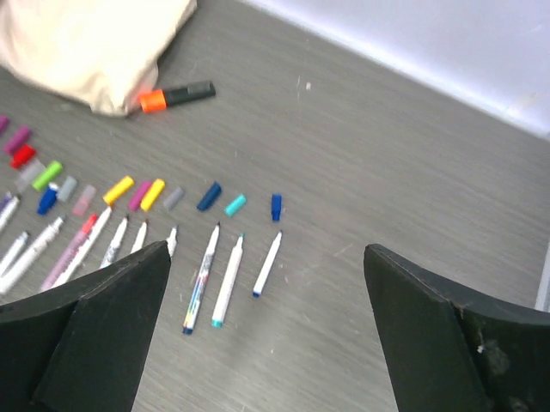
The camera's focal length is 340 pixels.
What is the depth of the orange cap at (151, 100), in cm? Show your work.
Real size ≈ 3.4 cm
Endpoints: (140, 103), (164, 98)
Size in pixels = √((164 - 140)² + (103 - 98)²) = 25 px
Depth = focal length × real size / size in pixels = 340 × 3.4 / 25 = 46.2 cm
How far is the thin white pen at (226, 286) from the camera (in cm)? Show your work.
Real size ≈ 11.1 cm
Endpoints: (215, 326), (242, 234)
Size in pixels = √((242 - 215)² + (326 - 234)²) = 96 px
Depth = focal length × real size / size in pixels = 340 × 11.1 / 96 = 39.3 cm
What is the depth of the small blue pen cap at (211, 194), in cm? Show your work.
Real size ≈ 4.2 cm
Endpoints: (200, 210), (219, 184)
Size in pixels = √((219 - 200)² + (210 - 184)²) = 32 px
Depth = focal length × real size / size in pixels = 340 × 4.2 / 32 = 44.6 cm
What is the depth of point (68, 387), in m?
0.076
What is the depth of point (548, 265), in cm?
43.5
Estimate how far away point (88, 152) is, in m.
0.450
